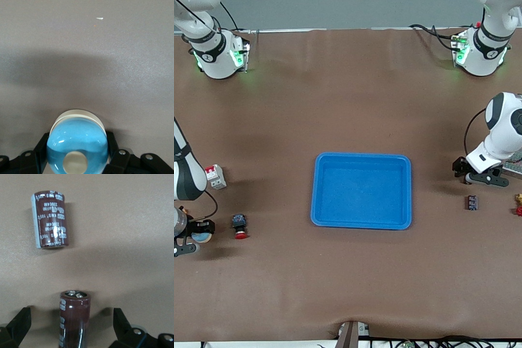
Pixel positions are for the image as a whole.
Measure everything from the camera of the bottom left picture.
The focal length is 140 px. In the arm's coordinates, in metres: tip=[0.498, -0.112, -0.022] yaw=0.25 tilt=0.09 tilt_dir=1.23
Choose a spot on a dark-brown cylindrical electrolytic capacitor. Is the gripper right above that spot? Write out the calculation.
Dark-brown cylindrical electrolytic capacitor: pixel (73, 326)
Spot straight below the gripper: (72, 315)
Offset right in the picture ≈ 0.002 m
Offset up in the picture ≈ 0.006 m (measured parallel to the ground, though from here the point appears below the landing spot)
Picture right, in the arm's axes = (cos(yaw), sin(yaw)) = (cos(0.25), sin(0.25)) = (0.969, 0.247)
Picture up, in the arm's axes = (-sin(yaw), cos(yaw)) = (-0.247, 0.969)
Move = offset right × picture right + offset up × picture up = 0.002 × (0.969, 0.247) + 0.006 × (-0.247, 0.969) = (0.000, 0.006) m
Target = tip + move = (0.498, -0.112) + (0.000, 0.006) = (0.498, -0.106) m
Distance to move = √(0.000² + 0.006²) = 0.006 m
Lined up (within 0.02 m)? 0.006 < 0.02, so yes
